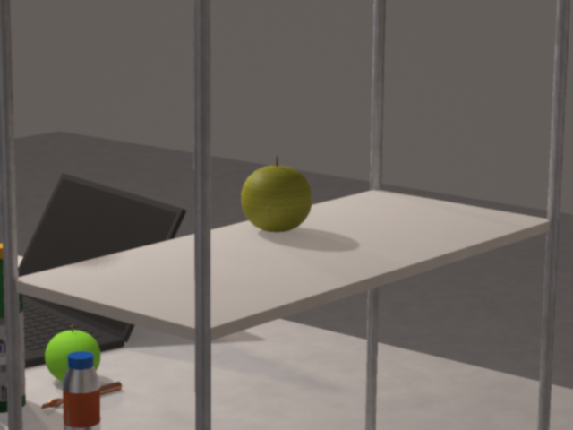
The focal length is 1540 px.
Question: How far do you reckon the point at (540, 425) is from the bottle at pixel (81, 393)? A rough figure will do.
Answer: 2 ft

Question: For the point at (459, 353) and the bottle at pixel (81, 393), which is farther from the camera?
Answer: the point at (459, 353)

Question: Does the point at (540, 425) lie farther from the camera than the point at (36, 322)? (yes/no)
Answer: no

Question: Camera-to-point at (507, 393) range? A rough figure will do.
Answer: 6 ft

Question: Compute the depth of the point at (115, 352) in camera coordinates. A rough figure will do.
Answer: 7 ft

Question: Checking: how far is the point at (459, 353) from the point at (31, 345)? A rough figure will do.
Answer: 8 ft

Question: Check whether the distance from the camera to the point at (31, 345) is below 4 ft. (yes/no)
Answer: no

